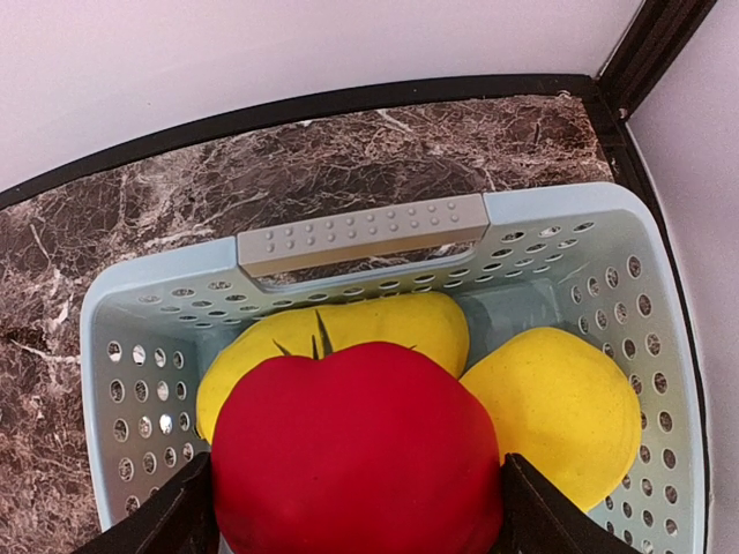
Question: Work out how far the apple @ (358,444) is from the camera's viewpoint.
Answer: approx. 7.1 centimetres

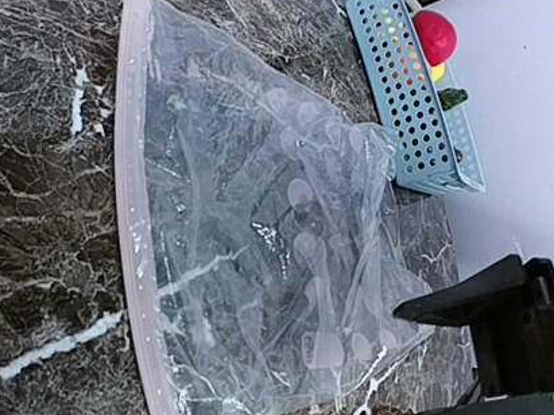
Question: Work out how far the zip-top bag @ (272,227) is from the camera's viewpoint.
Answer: approx. 31.6 centimetres

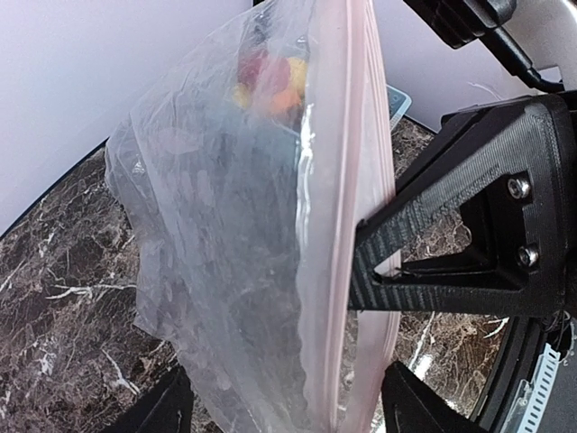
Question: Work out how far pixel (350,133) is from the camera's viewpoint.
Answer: approx. 7.4 centimetres

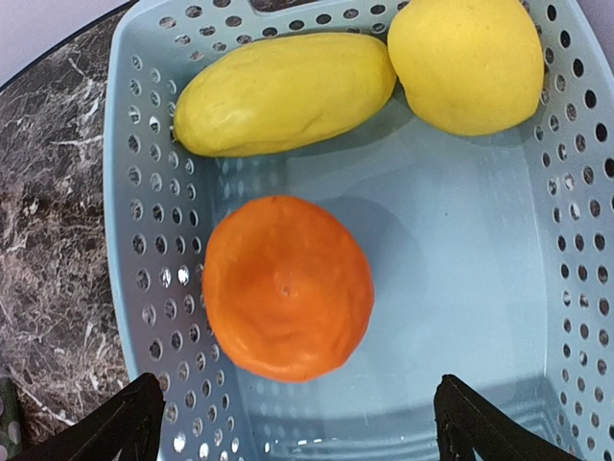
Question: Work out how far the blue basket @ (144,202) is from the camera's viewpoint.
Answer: approx. 13.3 centimetres

